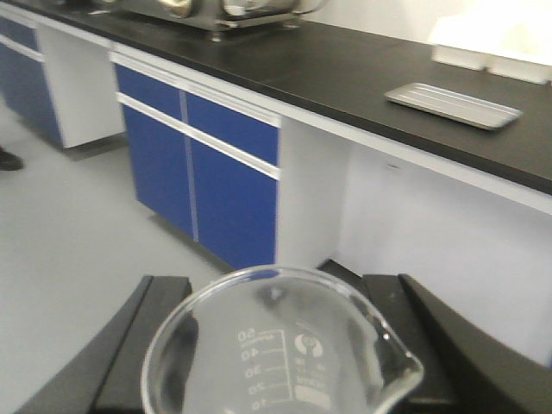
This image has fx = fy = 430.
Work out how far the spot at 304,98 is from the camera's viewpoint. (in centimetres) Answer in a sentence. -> Measured from the camera, the spot at 304,98 is 92.2 centimetres away.
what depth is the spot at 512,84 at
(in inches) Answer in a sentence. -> The spot at 512,84 is at a depth of 41.4 inches.
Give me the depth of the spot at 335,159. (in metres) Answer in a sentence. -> The spot at 335,159 lies at roughly 1.289 metres from the camera.
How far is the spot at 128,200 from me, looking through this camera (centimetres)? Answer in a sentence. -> Measured from the camera, the spot at 128,200 is 195.7 centimetres away.
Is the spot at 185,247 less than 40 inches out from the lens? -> No
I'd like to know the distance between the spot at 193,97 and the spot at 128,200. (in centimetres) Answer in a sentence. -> The distance of the spot at 193,97 from the spot at 128,200 is about 89.9 centimetres.
